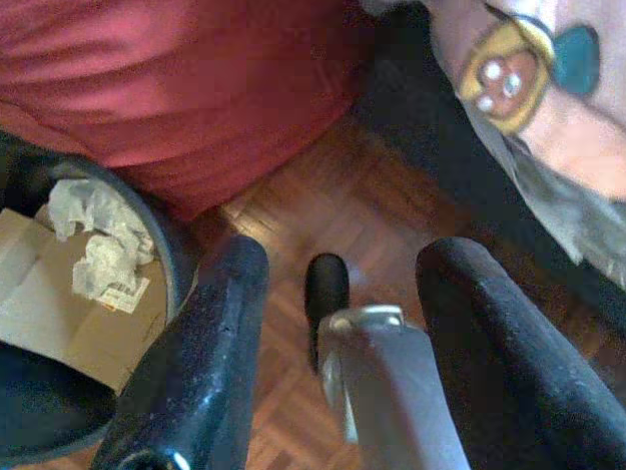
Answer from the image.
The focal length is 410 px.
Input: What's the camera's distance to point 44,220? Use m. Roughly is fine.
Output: 0.47m.
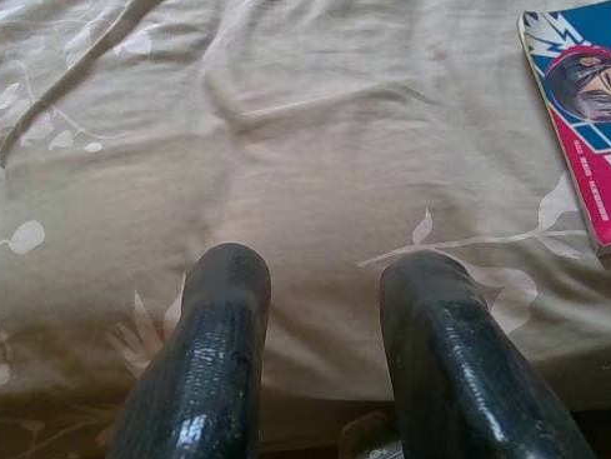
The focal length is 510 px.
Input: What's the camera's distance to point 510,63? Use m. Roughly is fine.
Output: 0.32m.
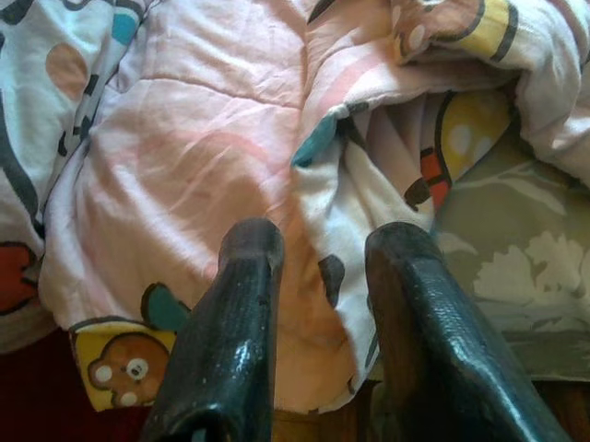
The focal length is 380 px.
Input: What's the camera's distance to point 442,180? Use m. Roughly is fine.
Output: 0.20m.
